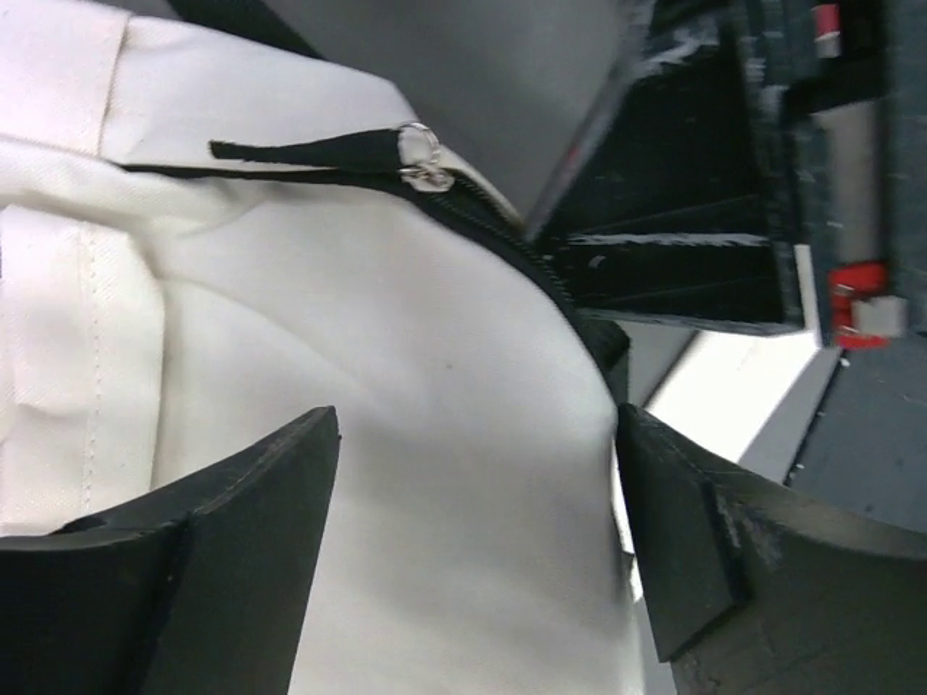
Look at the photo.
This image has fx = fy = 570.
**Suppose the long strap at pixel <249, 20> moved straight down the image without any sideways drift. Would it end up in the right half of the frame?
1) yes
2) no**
2

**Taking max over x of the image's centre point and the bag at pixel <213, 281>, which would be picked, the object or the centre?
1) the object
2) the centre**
2

